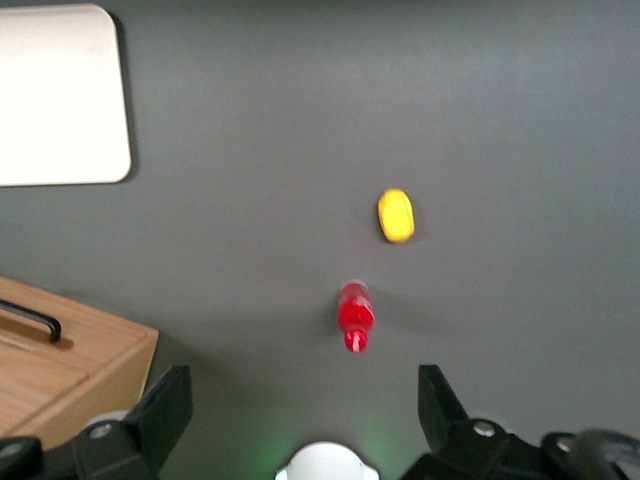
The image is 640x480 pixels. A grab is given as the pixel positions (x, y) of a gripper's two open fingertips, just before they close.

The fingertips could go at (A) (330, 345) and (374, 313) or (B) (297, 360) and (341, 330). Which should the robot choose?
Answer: A

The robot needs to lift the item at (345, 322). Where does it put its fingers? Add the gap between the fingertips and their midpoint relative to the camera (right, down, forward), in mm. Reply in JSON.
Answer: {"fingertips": [[329, 338], [380, 323]], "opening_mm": 68, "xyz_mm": [38, 116, 492]}

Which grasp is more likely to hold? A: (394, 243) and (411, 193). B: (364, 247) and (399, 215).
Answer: A

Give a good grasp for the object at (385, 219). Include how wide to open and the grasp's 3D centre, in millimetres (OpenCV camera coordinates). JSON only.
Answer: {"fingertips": [[373, 220], [415, 209]], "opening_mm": 70, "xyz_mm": [111, -40, 615]}

